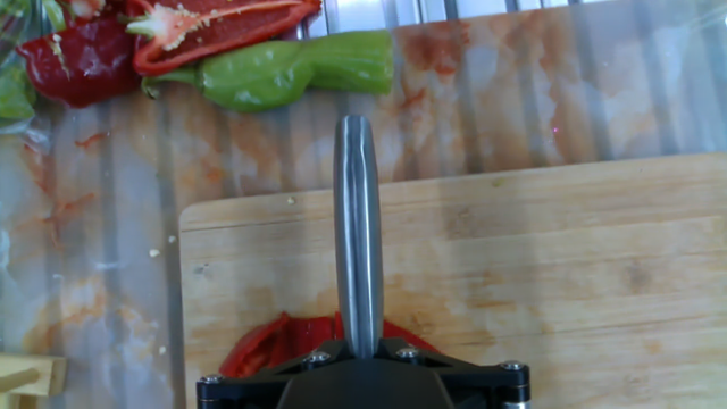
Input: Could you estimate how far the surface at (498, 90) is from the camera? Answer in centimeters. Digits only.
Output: 33.4
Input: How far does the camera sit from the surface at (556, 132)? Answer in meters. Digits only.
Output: 0.328
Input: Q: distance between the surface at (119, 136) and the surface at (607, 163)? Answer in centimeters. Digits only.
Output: 31.3
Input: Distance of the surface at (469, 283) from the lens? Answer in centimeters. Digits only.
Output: 30.3
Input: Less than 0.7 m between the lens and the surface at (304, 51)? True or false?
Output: true
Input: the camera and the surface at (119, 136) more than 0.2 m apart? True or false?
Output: true
